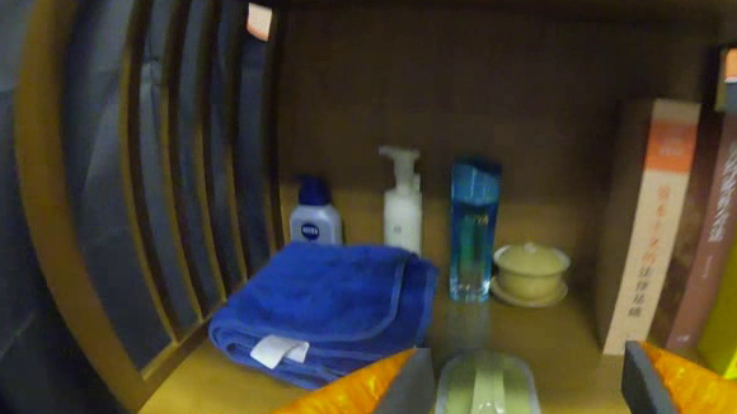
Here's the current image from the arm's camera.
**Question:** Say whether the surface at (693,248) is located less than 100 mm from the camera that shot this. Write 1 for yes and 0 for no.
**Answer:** 0

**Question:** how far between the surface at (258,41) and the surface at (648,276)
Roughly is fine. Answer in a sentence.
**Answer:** They're about 528 mm apart.

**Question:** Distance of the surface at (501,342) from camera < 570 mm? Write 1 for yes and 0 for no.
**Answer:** 1

